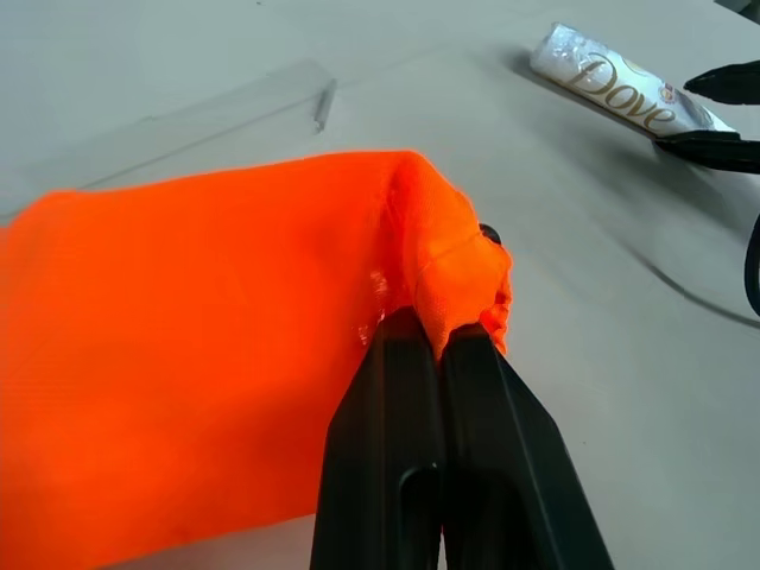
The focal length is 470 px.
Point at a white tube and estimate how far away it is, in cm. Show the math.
Location: (576, 62)
Edge pixels: (542, 44), (702, 129)
Apparent span = √((702 - 542)² + (129 - 44)²) = 181 px
Physical span ≈ 12.3 cm
Distance from the camera = focal length · physical span / apparent span = 470 · 12.3 / 181 = 31.9 cm
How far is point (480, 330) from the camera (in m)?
0.073
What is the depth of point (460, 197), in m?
0.096
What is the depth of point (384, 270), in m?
0.102
